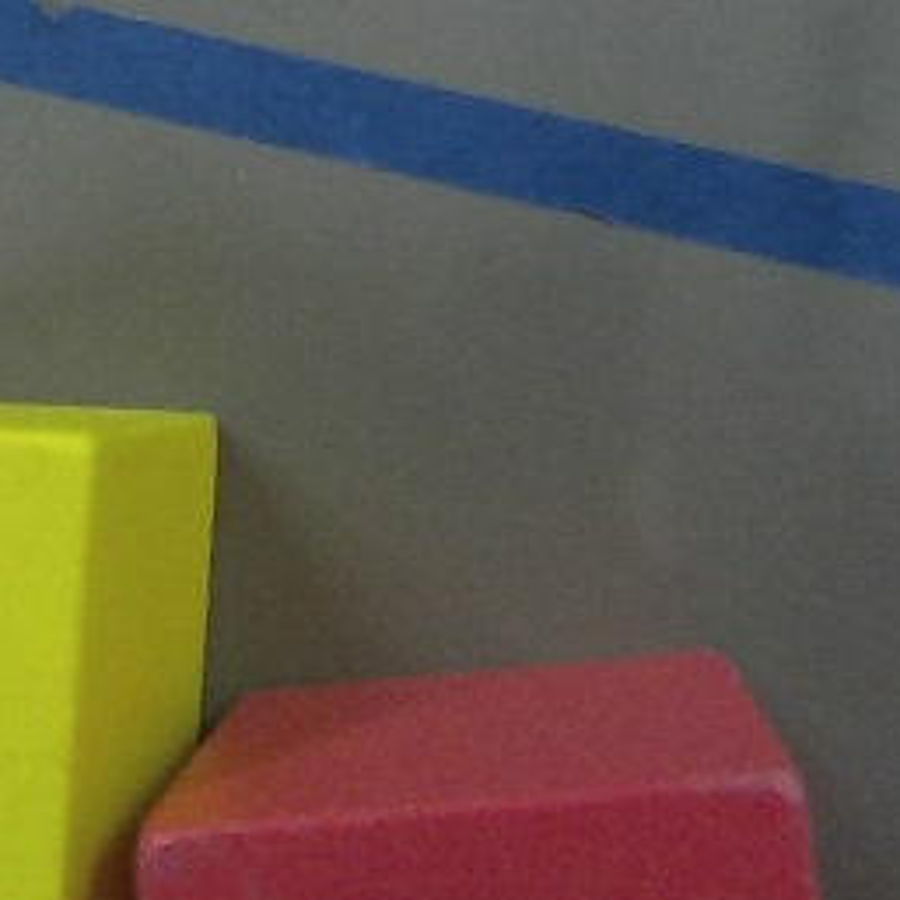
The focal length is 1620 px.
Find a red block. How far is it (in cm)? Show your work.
Location: (530, 863)
Opposite edges: (141, 859), (810, 859)
Size in pixels = 810 − 141 = 669 px
True size ≈ 4.8 cm
Depth = focal length × true size ÷ size in pixels = 1620 × 4.8 ÷ 669 = 11.6 cm
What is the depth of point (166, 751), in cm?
15.0
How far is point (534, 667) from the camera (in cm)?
16.5
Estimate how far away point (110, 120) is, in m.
0.169
